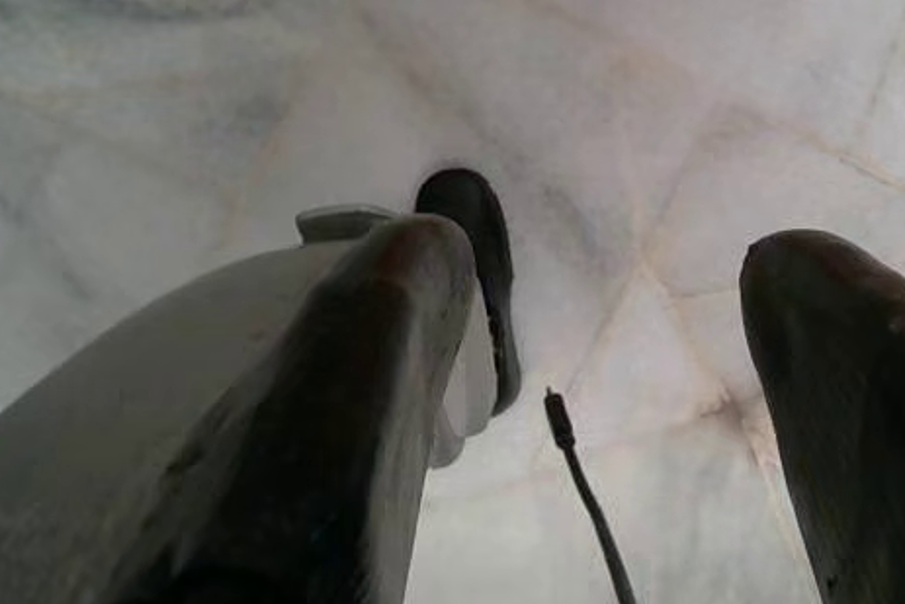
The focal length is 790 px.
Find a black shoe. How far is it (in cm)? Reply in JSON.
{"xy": [454, 194], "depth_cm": 61.7}
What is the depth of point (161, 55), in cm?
63.3
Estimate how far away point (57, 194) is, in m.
0.644
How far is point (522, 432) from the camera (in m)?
0.649
